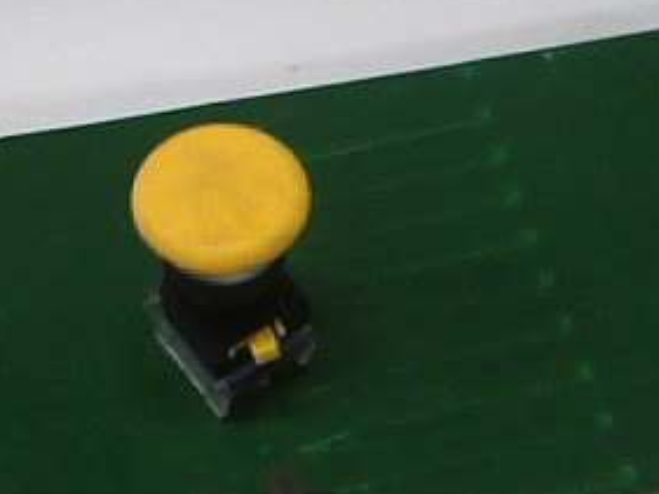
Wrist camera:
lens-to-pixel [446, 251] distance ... 33 centimetres.
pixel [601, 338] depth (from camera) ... 31 centimetres.
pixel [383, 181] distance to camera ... 34 centimetres.
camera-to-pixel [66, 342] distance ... 31 centimetres.
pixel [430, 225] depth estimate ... 33 centimetres.
